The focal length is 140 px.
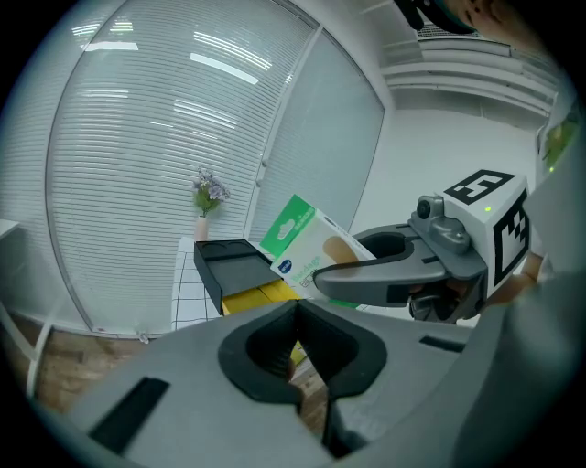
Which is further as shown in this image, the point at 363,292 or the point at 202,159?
the point at 202,159

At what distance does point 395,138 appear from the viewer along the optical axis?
1.07 m

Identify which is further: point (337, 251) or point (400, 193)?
point (400, 193)

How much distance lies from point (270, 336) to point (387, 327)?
0.06 metres

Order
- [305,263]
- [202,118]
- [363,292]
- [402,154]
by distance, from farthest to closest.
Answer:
1. [402,154]
2. [202,118]
3. [305,263]
4. [363,292]

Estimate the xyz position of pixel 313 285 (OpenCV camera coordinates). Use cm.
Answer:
(1.7, 4.7, 12.0)

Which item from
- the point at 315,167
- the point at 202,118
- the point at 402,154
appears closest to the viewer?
the point at 202,118

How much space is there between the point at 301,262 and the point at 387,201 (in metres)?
1.40

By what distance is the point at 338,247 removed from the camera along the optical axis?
0.357 ft

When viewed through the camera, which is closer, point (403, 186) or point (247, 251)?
point (247, 251)

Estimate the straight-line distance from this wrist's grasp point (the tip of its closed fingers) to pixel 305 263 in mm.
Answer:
29

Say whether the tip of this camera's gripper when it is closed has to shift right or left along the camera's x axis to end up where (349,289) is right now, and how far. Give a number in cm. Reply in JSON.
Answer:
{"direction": "right", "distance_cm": 3.4}

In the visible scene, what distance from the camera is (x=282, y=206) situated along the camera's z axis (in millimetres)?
847

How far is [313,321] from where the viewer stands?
0.08 metres

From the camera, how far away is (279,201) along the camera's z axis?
82.4cm

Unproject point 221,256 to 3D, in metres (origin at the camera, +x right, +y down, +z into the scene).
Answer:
(-0.225, 0.070, 0.393)

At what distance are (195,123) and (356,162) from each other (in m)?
1.21

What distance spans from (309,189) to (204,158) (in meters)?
0.65

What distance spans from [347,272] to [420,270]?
2.11 inches

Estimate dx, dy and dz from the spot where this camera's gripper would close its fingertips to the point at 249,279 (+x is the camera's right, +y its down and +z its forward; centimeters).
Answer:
(-13.3, 7.4, 25.4)

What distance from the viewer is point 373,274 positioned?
0.09 m

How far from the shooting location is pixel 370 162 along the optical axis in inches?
48.38

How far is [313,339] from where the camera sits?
0.08 m

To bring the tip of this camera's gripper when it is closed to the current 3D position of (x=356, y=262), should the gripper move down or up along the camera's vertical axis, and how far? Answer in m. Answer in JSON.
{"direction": "up", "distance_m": 0.030}

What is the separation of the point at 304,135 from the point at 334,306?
926mm

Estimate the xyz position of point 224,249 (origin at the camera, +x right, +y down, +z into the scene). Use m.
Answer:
(-0.237, 0.052, 0.441)

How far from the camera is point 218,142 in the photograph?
20.01 inches
